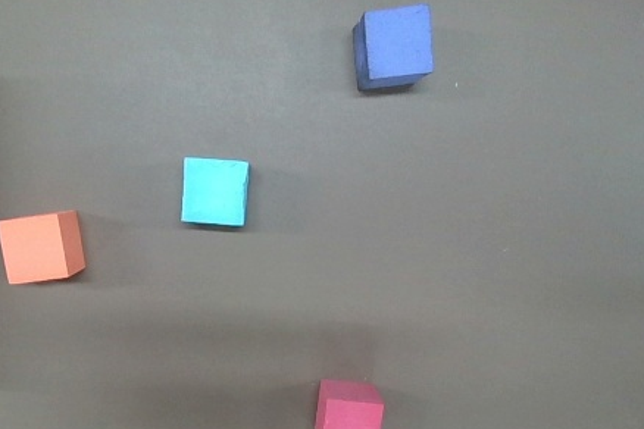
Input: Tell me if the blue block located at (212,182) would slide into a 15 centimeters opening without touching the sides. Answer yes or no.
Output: yes
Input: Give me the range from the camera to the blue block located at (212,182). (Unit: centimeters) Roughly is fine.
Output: 53
